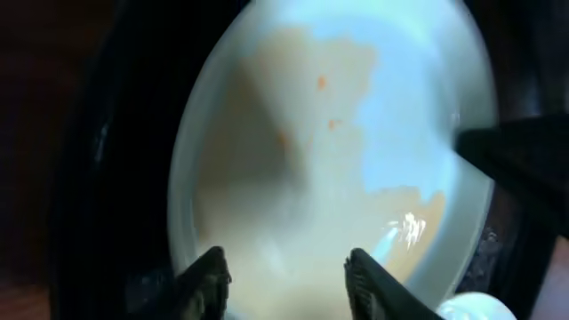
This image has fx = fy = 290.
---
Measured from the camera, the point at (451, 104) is 0.173 meters away.
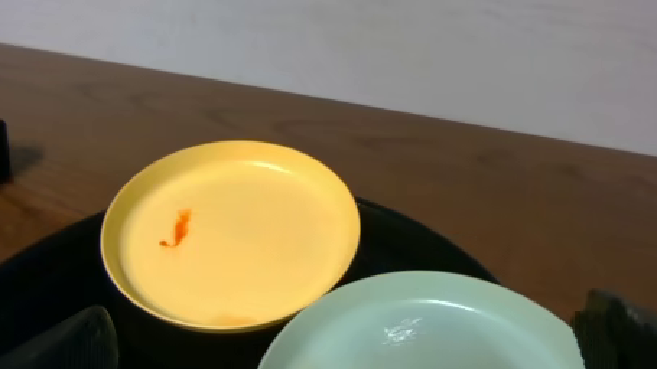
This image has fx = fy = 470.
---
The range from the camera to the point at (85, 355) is 0.089 meters.
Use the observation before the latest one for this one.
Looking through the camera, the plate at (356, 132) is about 0.141 meters away.
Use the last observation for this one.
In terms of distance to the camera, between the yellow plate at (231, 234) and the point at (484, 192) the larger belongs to the point at (484, 192).
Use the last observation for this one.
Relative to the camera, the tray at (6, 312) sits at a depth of 0.298 meters.
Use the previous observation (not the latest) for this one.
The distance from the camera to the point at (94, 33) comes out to 0.086 meters.
